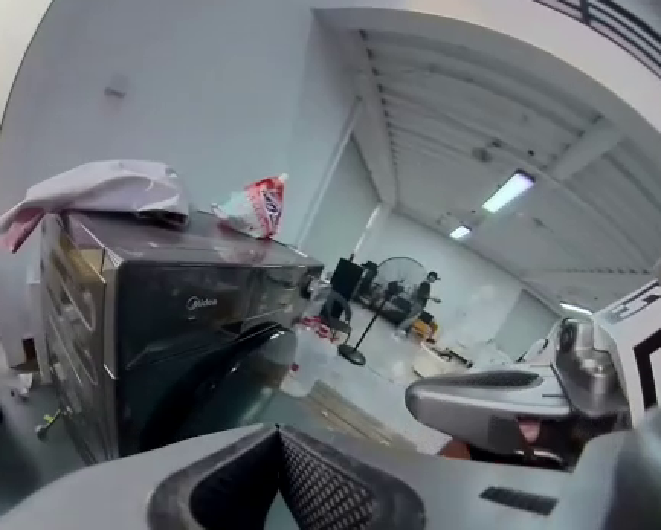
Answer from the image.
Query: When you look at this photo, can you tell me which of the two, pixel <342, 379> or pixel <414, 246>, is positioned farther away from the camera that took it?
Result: pixel <414, 246>
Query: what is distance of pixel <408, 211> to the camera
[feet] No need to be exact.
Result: 19
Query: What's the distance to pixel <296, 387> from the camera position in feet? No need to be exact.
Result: 4
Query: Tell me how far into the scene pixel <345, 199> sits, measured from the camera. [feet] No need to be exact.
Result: 12
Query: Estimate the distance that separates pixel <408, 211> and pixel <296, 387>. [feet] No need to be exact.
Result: 18
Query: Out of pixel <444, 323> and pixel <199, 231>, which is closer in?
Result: pixel <199, 231>
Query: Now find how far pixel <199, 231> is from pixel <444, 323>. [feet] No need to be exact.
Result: 19
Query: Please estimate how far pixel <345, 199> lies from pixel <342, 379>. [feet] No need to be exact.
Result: 8
